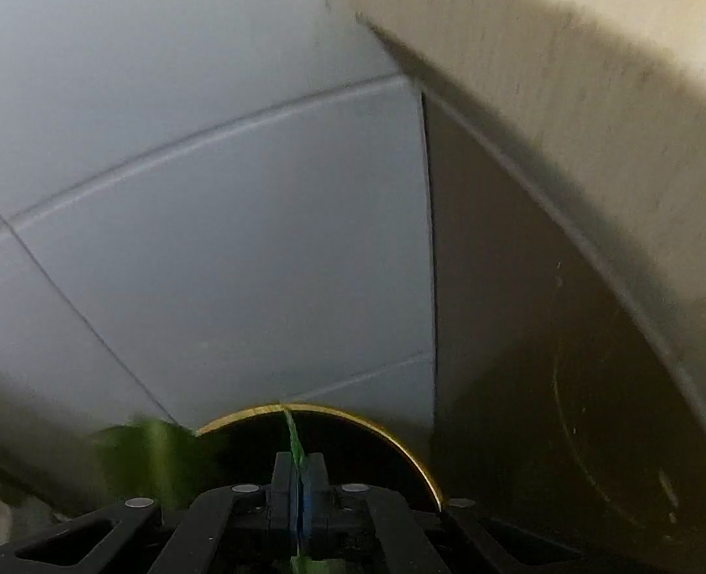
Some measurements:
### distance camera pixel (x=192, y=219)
roughly 0.264 m

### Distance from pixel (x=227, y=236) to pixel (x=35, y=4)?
roughly 0.172 m

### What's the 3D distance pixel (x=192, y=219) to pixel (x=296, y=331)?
roughly 0.127 m

